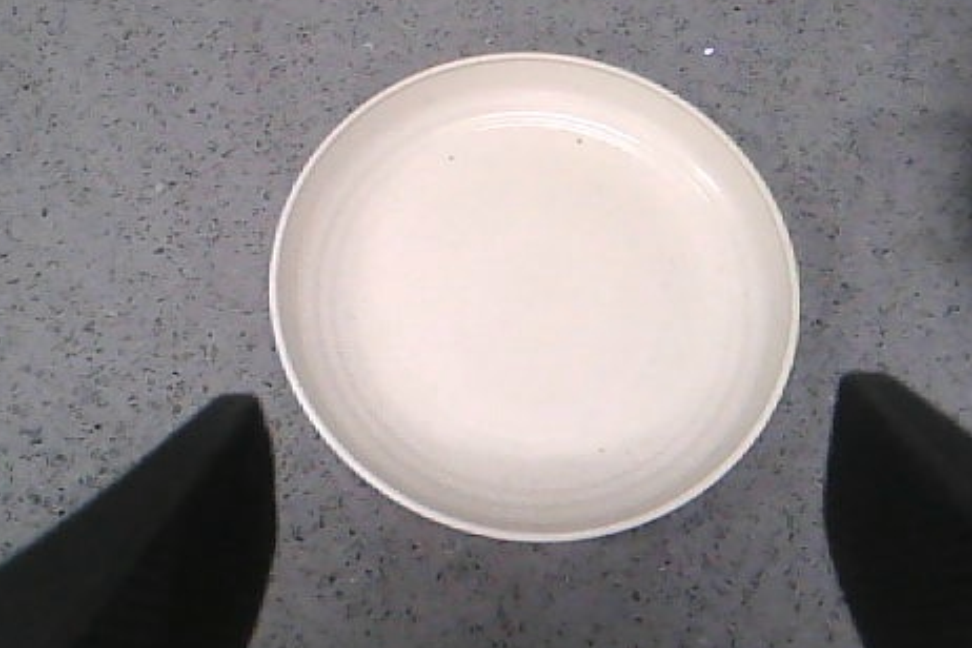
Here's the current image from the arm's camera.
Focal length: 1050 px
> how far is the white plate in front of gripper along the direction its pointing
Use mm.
262 millimetres
